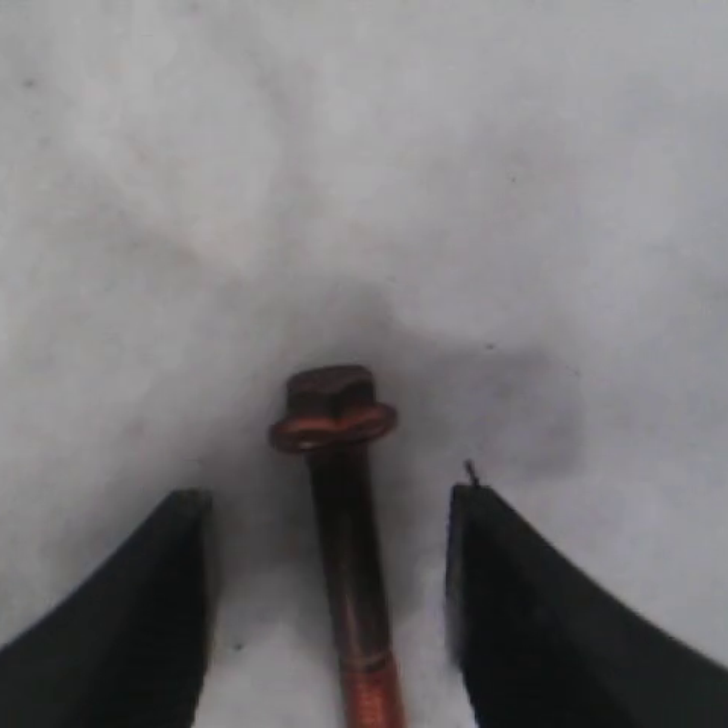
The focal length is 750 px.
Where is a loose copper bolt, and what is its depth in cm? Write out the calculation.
Location: (338, 501)
Edge pixels: (331, 366), (339, 670)
Size in the image = sqrt((339 - 331)^2 + (670 - 366)^2) = 304 px
True size: about 5.1 cm
Distance from the camera = focal length * true size / size in the image = 750 * 5.1 / 304 = 12.6 cm
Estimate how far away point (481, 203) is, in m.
0.13
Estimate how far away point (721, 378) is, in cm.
14.3
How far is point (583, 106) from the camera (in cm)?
13.4
